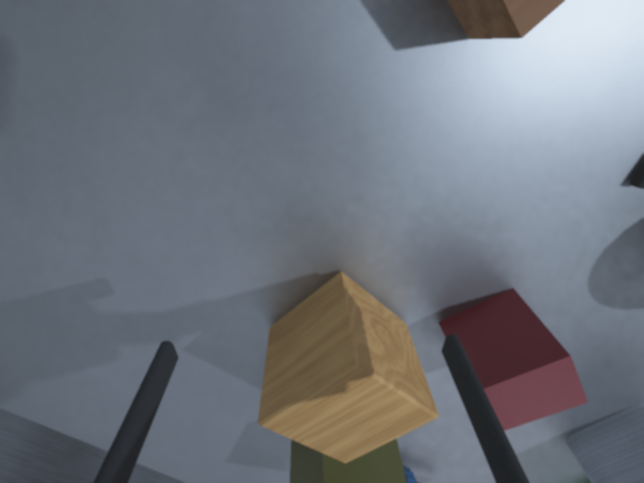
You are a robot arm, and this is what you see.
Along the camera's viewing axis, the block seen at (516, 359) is 13.5 cm out.
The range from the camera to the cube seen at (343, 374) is 10.8 cm.
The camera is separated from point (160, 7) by 9.3 cm.
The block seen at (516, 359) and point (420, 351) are 5.6 cm apart.
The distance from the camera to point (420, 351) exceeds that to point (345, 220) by 4.8 cm.
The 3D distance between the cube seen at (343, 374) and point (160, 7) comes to 12.8 cm.
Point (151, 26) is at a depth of 9.6 cm.
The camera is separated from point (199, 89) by 10.5 cm.
